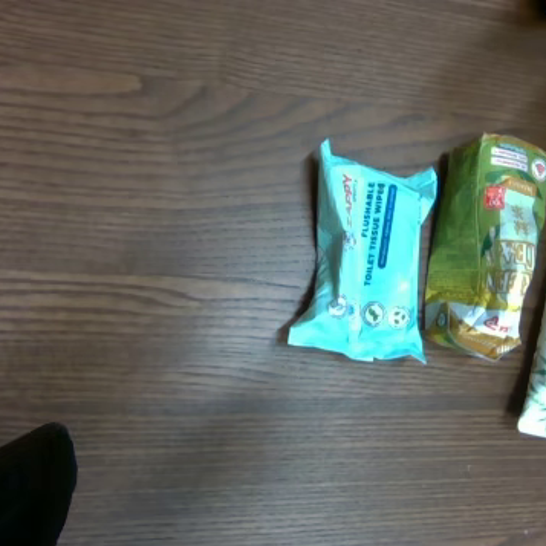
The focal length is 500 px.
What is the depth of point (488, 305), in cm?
28.9
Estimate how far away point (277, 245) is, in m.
0.308
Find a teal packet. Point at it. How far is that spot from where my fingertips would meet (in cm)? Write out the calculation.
Where the fingertips would meet: at (320, 452), depth ≈ 9.5 cm
Teal packet: at (360, 321), depth ≈ 28.3 cm
Forward = object depth - fingertip depth = 28.3 - 9.5 = 18.8 cm
Right of the fingertips ≈ 2.0 cm
Down from the fingertips ≈ -0.8 cm
Total distance = √(forward² + right² + down²) = √(18.8² + 2.0² + (-0.8)²) = 18.9 cm
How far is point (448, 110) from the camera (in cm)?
35.1
